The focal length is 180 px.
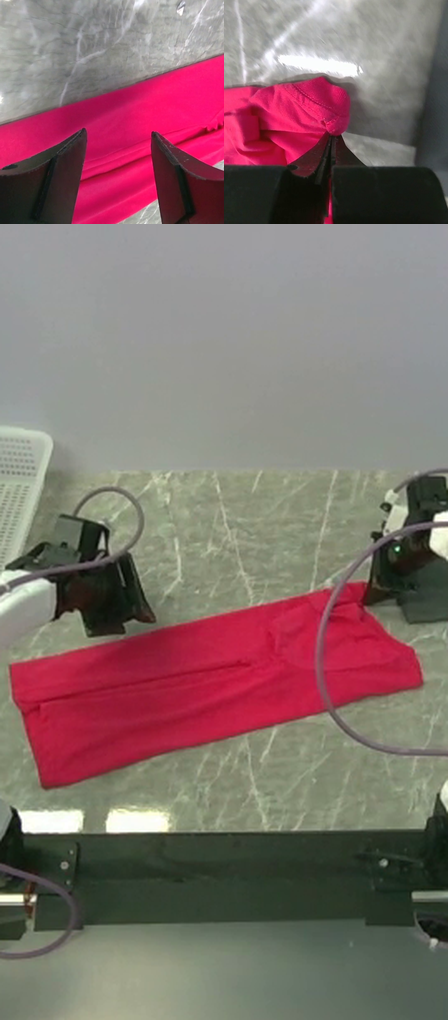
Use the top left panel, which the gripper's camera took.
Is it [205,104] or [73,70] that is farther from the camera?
[205,104]

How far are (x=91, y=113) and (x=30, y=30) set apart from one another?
3.58 inches

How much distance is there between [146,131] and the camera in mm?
231

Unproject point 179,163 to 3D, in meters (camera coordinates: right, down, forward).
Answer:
(0.030, 0.023, 0.080)

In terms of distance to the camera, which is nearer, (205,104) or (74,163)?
(74,163)

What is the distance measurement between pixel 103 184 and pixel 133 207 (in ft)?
0.27

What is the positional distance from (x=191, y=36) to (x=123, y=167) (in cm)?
18.5

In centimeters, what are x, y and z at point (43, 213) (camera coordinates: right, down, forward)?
(-2.8, 4.2, 7.7)

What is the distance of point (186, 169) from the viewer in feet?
0.24

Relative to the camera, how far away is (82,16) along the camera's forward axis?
0.16 metres

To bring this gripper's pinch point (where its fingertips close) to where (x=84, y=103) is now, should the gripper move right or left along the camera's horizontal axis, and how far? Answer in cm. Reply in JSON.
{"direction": "left", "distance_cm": 3.3}

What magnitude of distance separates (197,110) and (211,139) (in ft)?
0.24

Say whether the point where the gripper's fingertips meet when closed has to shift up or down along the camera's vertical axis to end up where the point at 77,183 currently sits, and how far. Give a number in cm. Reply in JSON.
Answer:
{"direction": "down", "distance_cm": 2.9}

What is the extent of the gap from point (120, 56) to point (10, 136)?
0.419ft

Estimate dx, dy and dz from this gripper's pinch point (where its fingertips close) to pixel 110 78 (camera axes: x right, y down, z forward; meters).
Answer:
(-0.006, -0.053, 0.041)

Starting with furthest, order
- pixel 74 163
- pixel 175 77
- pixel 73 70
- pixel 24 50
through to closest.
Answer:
1. pixel 175 77
2. pixel 73 70
3. pixel 24 50
4. pixel 74 163

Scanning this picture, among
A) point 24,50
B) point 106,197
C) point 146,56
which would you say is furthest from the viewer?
point 106,197

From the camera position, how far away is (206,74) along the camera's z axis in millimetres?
233

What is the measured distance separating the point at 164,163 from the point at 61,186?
5.6cm

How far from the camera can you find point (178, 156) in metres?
0.09

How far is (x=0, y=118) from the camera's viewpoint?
0.544 feet

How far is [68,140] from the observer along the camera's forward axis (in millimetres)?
120

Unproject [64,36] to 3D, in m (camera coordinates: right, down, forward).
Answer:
(-0.040, -0.064, 0.158)

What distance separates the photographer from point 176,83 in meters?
0.22

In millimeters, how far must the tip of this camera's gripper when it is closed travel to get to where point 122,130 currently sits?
68

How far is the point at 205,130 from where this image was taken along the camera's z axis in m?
0.28
